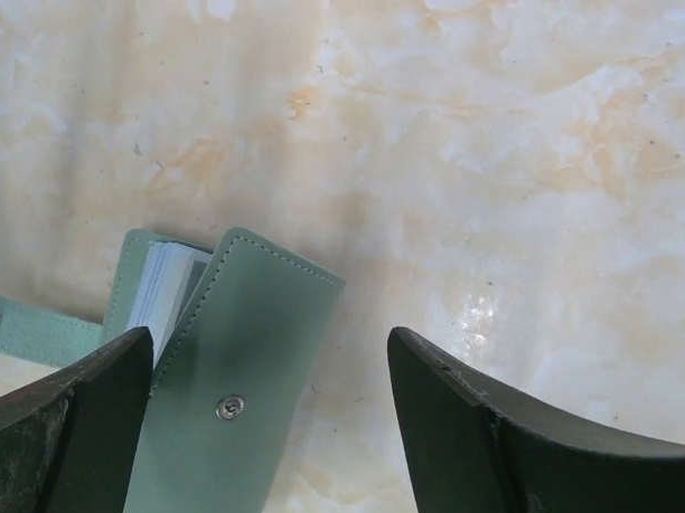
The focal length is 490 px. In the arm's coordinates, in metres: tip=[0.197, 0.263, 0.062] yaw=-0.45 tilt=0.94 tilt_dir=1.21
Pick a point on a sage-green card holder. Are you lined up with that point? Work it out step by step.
Sage-green card holder: pixel (242, 349)
Where the gripper would land if lowered straight down: (270, 338)
Offset right in the picture ≈ -0.008 m
Offset up in the picture ≈ -0.004 m
Picture right, in the arm's axes = (cos(yaw), sin(yaw)) = (cos(-0.45), sin(-0.45)) = (0.900, -0.435)
Picture up, in the arm's axes = (-sin(yaw), cos(yaw)) = (0.435, 0.900)
Move = offset right * picture right + offset up * picture up = -0.008 * (0.900, -0.435) + (-0.004) * (0.435, 0.900) = (-0.009, 0.000) m
Target = tip + move = (0.197, 0.263) + (-0.009, 0.000) = (0.188, 0.263) m
Distance to move = sqrt((-0.009)^2 + 0.000^2) = 0.009 m
Lined up (within 0.02 m)? 0.009 < 0.02, so yes
